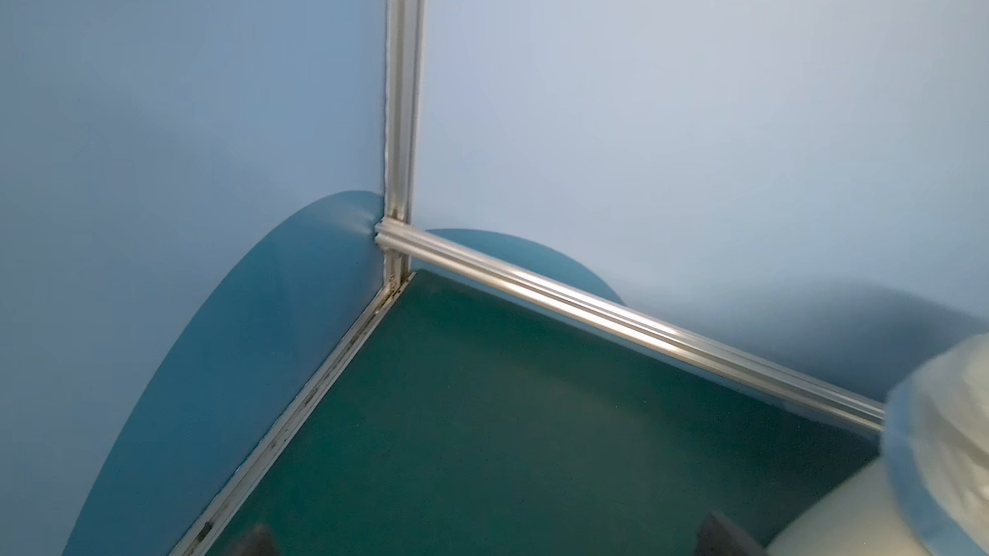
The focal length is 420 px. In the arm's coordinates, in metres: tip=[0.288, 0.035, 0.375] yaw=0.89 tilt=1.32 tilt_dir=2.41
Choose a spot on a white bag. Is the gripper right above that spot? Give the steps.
White bag: pixel (950, 450)
Spot straight below the gripper: below the image
Error right in the image ≈ 0.317 m
Error up in the image ≈ 0.091 m
Image right, in the arm's axes = (cos(yaw), sin(yaw)) = (cos(0.89), sin(0.89)) = (0.629, 0.777)
Image up, in the arm's axes = (-sin(yaw), cos(yaw)) = (-0.777, 0.629)
Move = error right × image right + error up × image up = 0.317 × (0.629, 0.777) + 0.091 × (-0.777, 0.629) = (0.129, 0.304) m
Goal = tip + move = (0.288, 0.035) + (0.129, 0.304) = (0.417, 0.339) m
Length of the move = √(0.129² + 0.304²) = 0.330 m
Lined up (within 0.02 m)? 0.330 ≥ 0.02, so no
